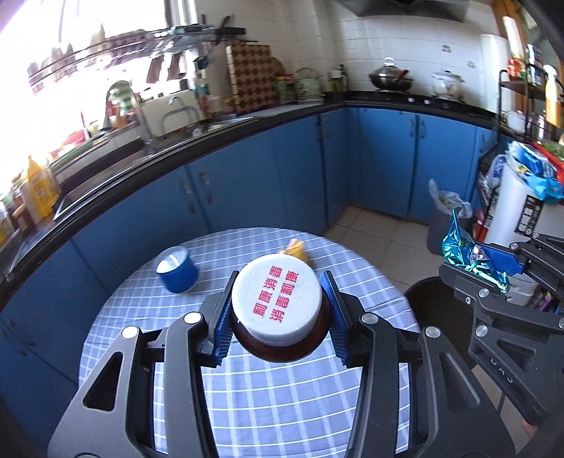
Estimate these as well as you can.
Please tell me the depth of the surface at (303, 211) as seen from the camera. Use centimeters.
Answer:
~110.7 cm.
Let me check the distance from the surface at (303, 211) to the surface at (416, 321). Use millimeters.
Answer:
~891 mm.
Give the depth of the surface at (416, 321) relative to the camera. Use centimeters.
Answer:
~24.4 cm.
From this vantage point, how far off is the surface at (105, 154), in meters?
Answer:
~0.711 m.
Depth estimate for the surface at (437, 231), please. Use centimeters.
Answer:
~100.7 cm.
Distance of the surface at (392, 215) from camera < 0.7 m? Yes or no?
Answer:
No.
